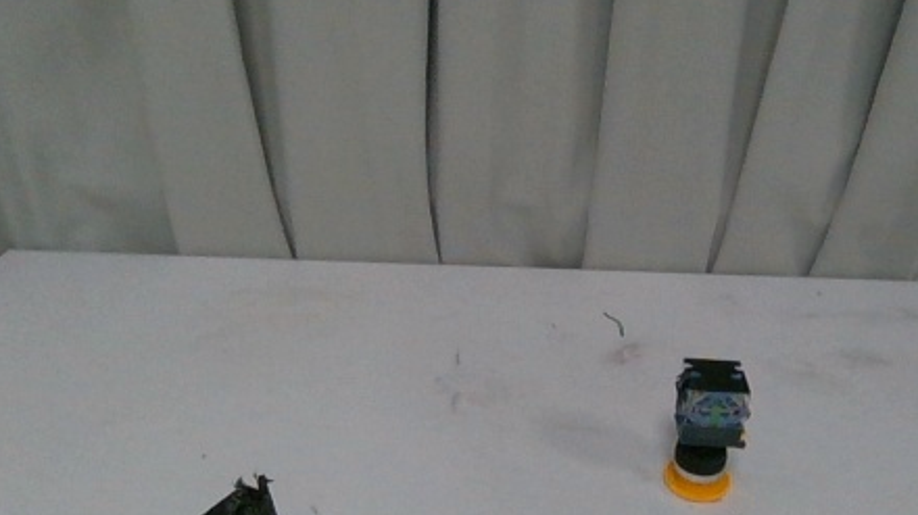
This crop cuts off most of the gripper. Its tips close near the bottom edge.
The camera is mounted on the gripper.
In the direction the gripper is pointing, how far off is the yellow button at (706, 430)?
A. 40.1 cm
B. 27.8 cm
B.
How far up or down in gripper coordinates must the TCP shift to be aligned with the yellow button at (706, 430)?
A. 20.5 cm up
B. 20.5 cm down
B.
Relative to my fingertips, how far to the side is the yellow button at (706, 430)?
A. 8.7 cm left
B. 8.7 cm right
B.
